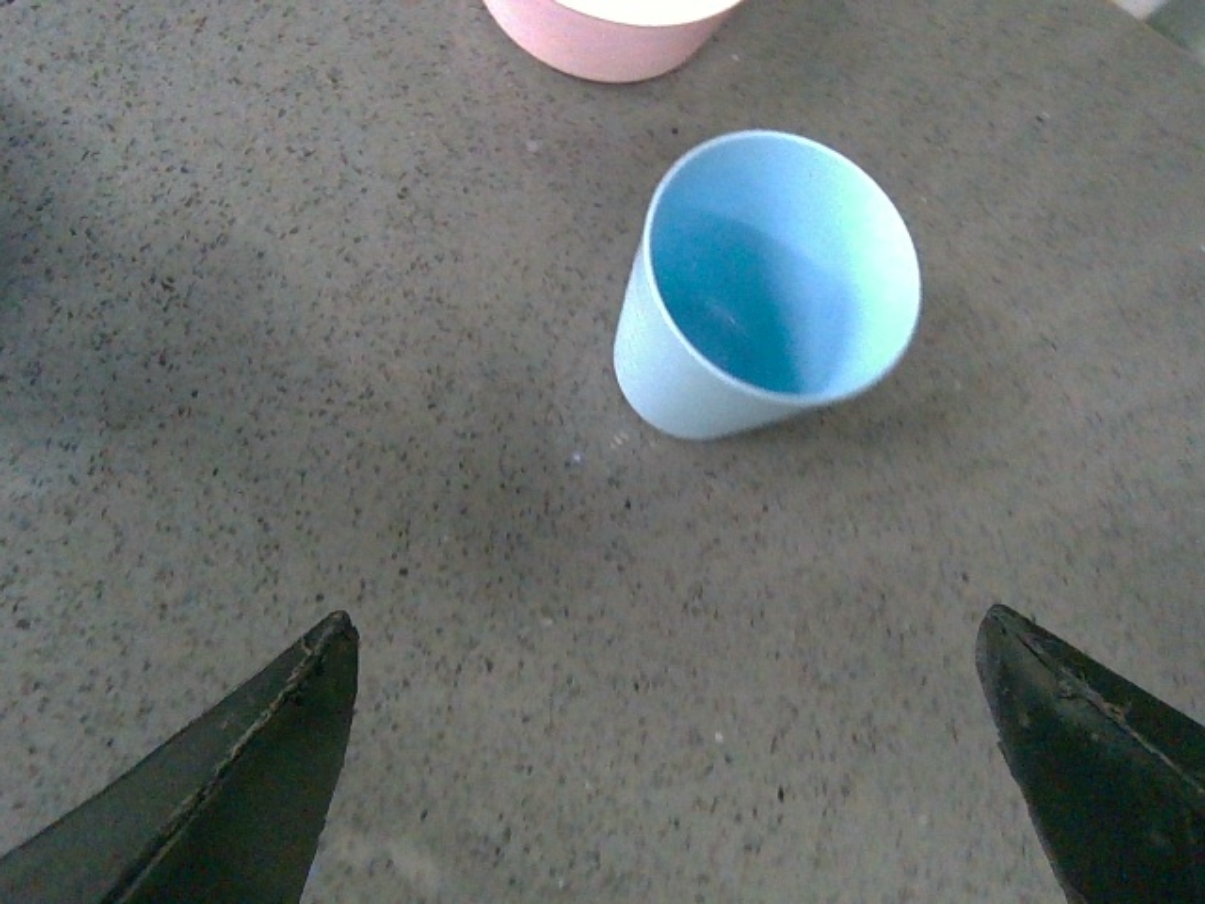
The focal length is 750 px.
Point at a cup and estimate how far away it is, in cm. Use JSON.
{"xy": [772, 302], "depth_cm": 24.8}
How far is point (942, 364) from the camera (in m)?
0.30
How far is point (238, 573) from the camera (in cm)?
22.2
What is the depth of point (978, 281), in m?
0.31
